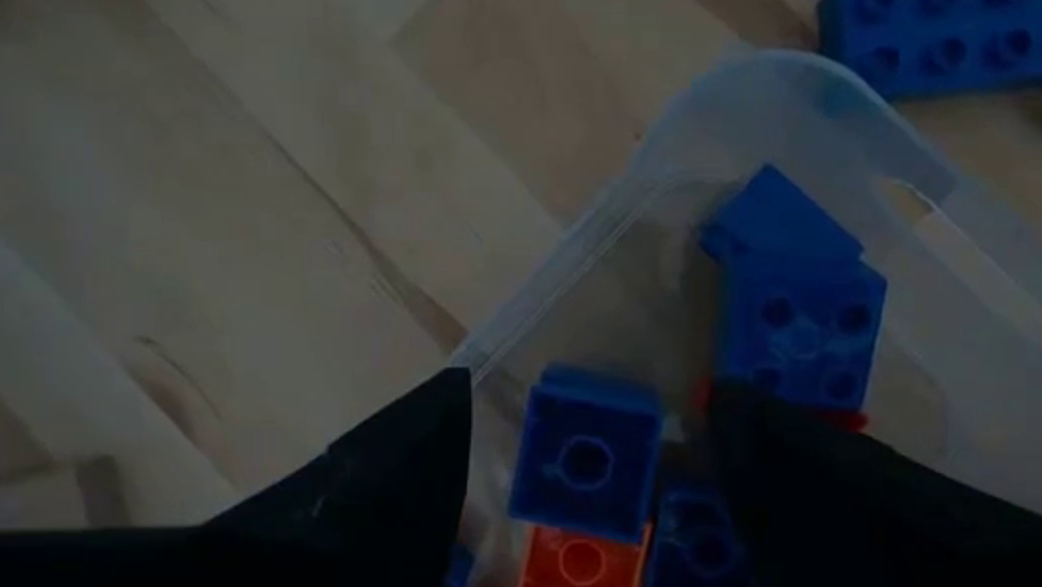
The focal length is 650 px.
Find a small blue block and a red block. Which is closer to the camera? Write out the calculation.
Small blue block: at (595, 416), depth ≈ 15.5 cm
Red block: at (581, 570), depth ≈ 17.8 cm
Compare the depths: 15.5 < 17.8
Answer: small blue block
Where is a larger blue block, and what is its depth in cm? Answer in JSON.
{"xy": [985, 22], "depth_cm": 16.7}
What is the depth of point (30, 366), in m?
0.219
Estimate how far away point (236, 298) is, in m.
0.210
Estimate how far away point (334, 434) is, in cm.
21.0
